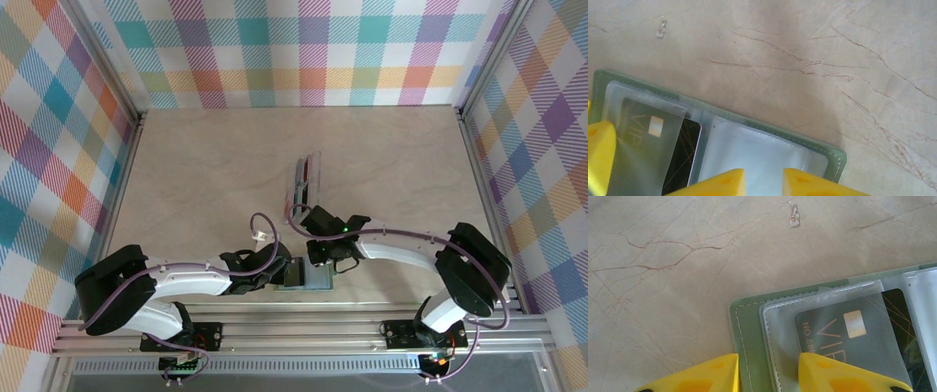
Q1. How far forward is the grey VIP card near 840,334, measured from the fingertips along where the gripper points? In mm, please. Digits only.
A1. 10

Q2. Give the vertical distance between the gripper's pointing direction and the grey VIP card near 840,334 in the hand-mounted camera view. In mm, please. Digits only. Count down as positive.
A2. -8

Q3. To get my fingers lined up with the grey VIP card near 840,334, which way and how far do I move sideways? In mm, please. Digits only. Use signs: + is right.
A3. 31

